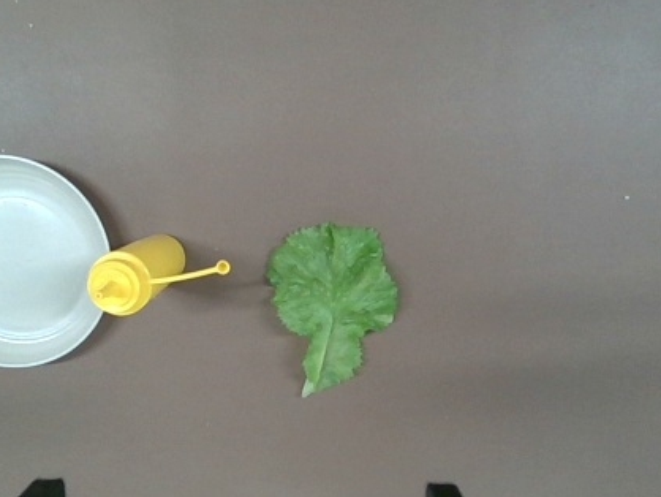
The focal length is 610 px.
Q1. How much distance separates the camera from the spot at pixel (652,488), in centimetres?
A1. Looks like 63.1 centimetres.

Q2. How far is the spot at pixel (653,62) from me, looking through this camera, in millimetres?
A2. Close to 574 millimetres.

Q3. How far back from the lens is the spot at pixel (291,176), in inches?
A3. 22.5 inches, roughly.

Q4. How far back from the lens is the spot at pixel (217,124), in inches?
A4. Depth: 22.1 inches.

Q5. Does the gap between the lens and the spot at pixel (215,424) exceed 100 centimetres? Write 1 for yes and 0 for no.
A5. 0

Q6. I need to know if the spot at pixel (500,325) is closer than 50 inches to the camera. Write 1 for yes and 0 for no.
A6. 1

